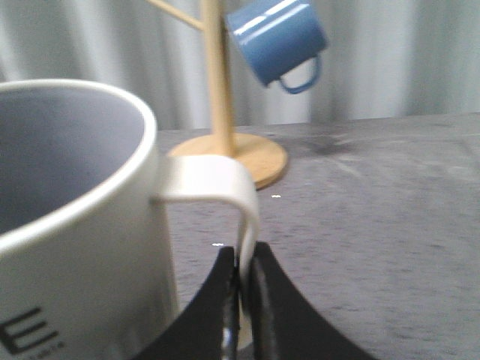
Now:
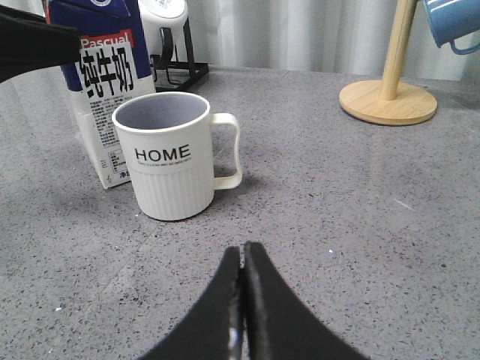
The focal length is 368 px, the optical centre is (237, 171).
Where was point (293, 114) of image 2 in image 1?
hidden
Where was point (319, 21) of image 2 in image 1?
[135, 72]
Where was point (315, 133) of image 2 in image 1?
hidden
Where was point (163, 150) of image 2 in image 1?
out of view
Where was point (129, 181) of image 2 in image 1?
out of view
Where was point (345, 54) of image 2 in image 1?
[178, 108]
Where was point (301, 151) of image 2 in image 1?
hidden
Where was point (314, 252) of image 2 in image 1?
out of view
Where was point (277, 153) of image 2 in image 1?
hidden
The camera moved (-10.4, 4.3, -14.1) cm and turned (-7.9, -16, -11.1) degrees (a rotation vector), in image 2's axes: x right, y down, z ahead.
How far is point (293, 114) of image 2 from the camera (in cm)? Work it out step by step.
Same point in image 1: hidden, so can't triangulate
Estimated depth ≈ 52.2 cm
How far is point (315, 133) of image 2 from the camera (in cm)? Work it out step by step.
Same point in image 1: hidden, so can't triangulate
Estimated depth ≈ 47.0 cm
